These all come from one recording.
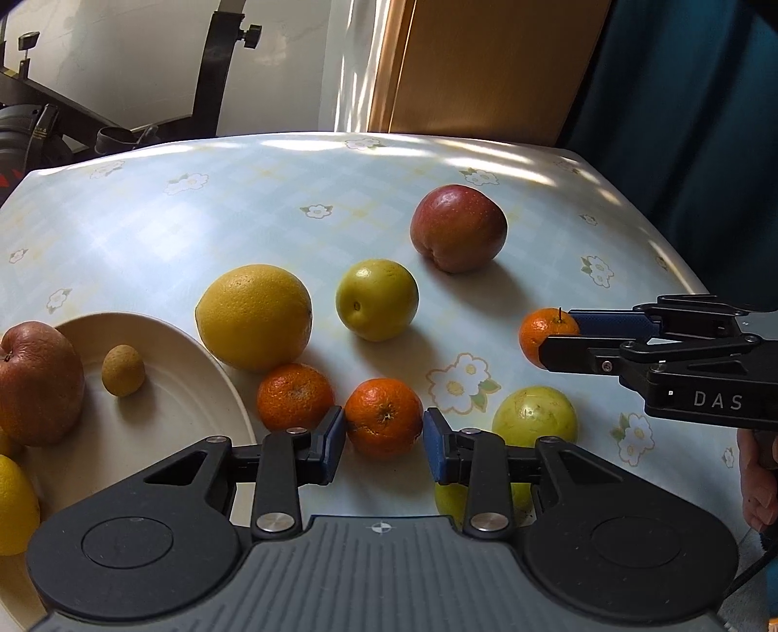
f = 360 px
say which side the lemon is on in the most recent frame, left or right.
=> Left
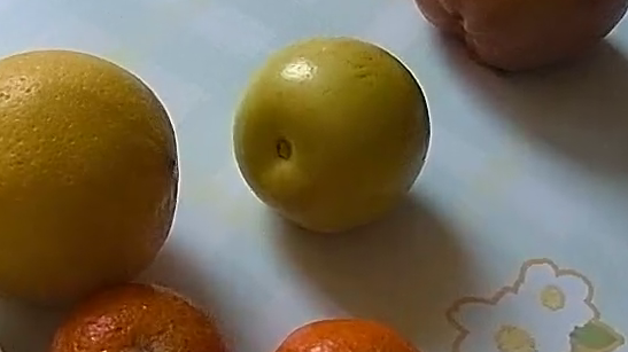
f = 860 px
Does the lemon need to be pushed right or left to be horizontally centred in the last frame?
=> Right
